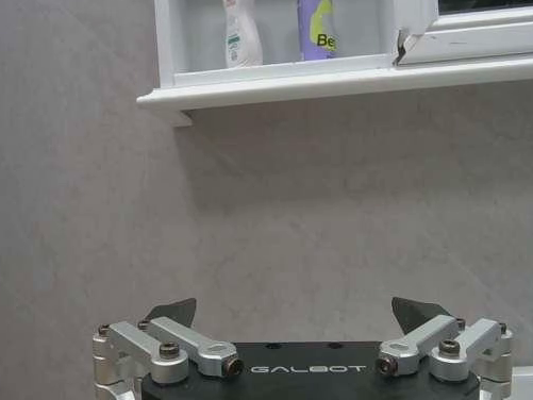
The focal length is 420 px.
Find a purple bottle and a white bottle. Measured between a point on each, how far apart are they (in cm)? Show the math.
Purple bottle: at (315, 4), depth ≈ 48.9 cm
White bottle: at (244, 47), depth ≈ 49.2 cm
Gap in the image plane ≈ 9.7 cm
Depth gap = 49.2 - 48.9 = 0.3 cm
Straight-line distance = √(gap in the image plane² + depth gap²) = √(9.7² + 0.3²) = 9.7 cm
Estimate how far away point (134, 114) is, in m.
0.59
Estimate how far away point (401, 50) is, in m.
0.45
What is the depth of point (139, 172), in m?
0.59
